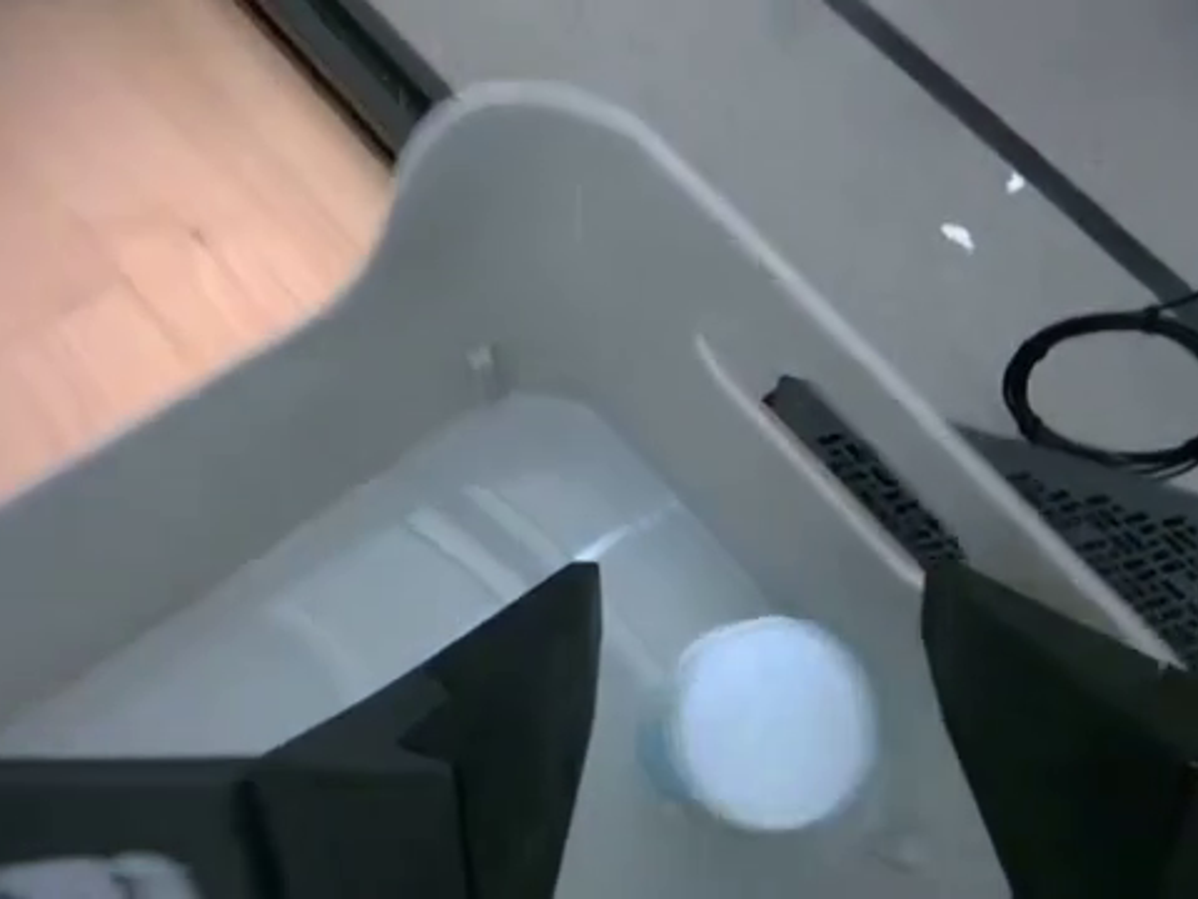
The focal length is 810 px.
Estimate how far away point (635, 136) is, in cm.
11.3
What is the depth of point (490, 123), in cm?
11.2
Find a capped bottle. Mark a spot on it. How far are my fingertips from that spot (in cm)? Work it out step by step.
Where the fingertips would meet: pixel (759, 591), depth: about 10.9 cm
Capped bottle: pixel (759, 725), depth: about 10.4 cm
Ahead = object depth - fingertip depth = 10.4 - 10.9 = -0.5 cm
Right of the fingertips: about 0.0 cm
Down from the fingertips: about 1.6 cm
Distance = sqrt(ahead^2 + right^2 + down^2) = sqrt((-0.5)^2 + 0.0^2 + 1.6^2) = 1.7 cm
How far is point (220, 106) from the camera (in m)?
0.200
